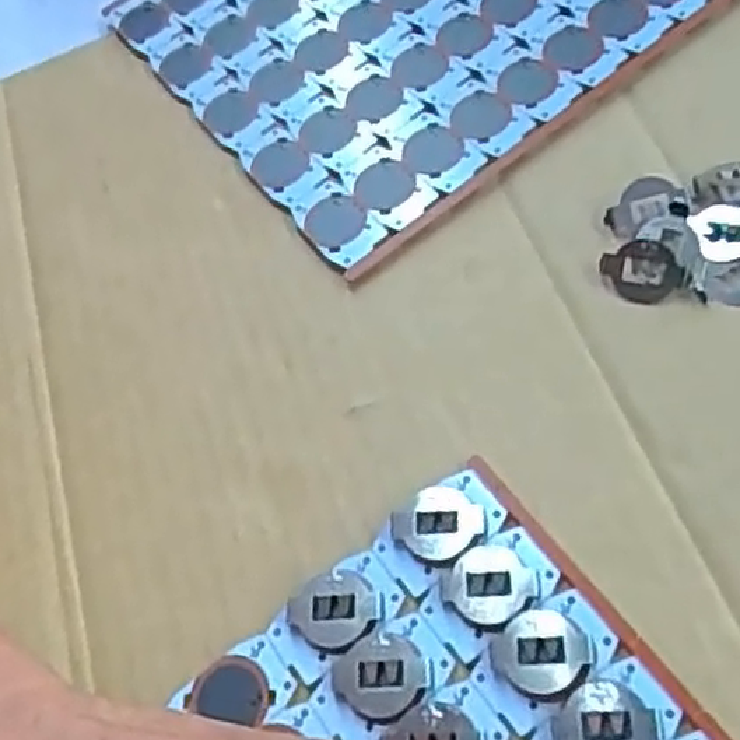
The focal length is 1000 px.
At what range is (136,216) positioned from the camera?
11.88 inches

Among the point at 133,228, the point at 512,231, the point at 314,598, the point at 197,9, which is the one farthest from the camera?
the point at 197,9

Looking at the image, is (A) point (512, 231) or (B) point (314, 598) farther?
(A) point (512, 231)

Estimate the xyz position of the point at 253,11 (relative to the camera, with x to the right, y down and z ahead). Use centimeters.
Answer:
(-3.9, -12.1, 32.7)

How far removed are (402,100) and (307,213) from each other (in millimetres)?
47

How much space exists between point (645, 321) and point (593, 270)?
0.019 m

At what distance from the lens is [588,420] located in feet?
0.803

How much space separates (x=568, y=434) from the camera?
0.801 feet

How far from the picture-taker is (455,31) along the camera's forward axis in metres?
0.309

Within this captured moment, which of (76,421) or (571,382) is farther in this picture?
(76,421)

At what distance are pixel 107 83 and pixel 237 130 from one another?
6.1cm

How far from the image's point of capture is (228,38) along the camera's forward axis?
32.4cm

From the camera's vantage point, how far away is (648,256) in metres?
0.254

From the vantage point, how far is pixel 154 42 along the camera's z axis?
1.090ft

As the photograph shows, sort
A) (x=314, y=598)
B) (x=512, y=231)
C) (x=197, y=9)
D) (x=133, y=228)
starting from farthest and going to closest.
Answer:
(x=197, y=9) > (x=133, y=228) > (x=512, y=231) > (x=314, y=598)

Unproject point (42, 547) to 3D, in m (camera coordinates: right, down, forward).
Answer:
(-0.083, 0.044, 0.258)

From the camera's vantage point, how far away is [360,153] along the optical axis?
0.955ft

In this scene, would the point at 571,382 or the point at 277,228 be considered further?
the point at 277,228

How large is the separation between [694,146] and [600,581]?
0.140m

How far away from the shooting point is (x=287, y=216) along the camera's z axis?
11.38 inches

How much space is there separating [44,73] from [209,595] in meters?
0.196

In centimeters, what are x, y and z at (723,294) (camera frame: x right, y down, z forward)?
(8.9, -1.9, 25.1)

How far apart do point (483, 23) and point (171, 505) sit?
0.175 meters
